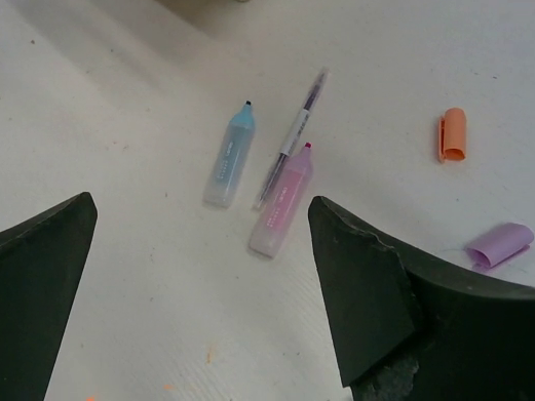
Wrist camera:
<question>How much farther forward along the approach axis is the orange cap at pixel x=454, y=121 than the fingertips?</question>
<answer>Approximately 150 mm.</answer>
<question>For alignment with the orange cap at pixel x=454, y=121, what lateral step should the arm take?</question>
<answer>Right: 198 mm.</answer>
<question>Measured only along the gripper's pointing direction, how far away from the fingertips is the purple cap at pixel x=508, y=239?</question>
<answer>Approximately 55 mm.</answer>
<question>Is the purple cap at pixel x=508, y=239 further left than the gripper is?</question>
<answer>No.</answer>
<question>In which direction and by how much should the end effector translate sideways to align with the blue pen?</question>
<answer>Right: 15 mm.</answer>
<question>how far do the fingers have to go forward to get to the blue pen</question>
<answer>Approximately 134 mm.</answer>
